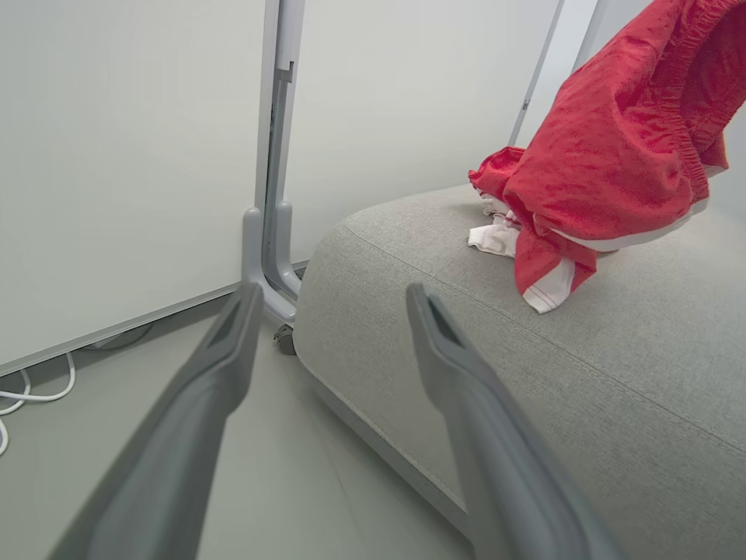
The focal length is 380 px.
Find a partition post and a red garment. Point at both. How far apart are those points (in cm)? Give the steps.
Partition post: pixel (273, 194), depth ~ 76.4 cm
Red garment: pixel (618, 148), depth ~ 26.7 cm
Offset in the image plane ~ 34.6 cm
Depth offset = 76.4 - 26.7 = 49.7 cm
Distance = sqrt(offset in the image plane**2 + depth offset**2) = sqrt(34.6**2 + 49.7**2) = 60.6 cm
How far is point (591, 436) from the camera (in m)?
0.30
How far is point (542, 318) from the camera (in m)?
0.35
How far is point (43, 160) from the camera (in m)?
0.46
